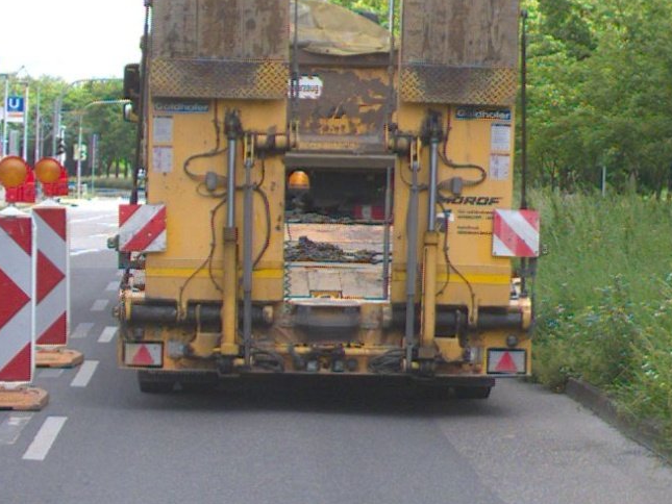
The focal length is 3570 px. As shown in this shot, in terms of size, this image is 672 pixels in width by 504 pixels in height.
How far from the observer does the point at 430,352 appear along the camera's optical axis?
21.4m

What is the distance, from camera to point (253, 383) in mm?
24271

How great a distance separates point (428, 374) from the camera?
2145 centimetres

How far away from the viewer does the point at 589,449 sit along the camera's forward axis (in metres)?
19.4

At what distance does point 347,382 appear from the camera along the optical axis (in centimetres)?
2466

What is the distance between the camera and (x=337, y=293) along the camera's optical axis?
71.3ft

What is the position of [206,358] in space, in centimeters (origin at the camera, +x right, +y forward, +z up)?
(-77, 2144, -63)

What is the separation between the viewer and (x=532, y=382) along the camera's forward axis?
25.0 meters

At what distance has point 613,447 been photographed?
19.8 metres

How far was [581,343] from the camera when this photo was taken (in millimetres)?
24449

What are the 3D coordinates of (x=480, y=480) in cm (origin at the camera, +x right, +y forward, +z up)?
(72, 1773, -113)
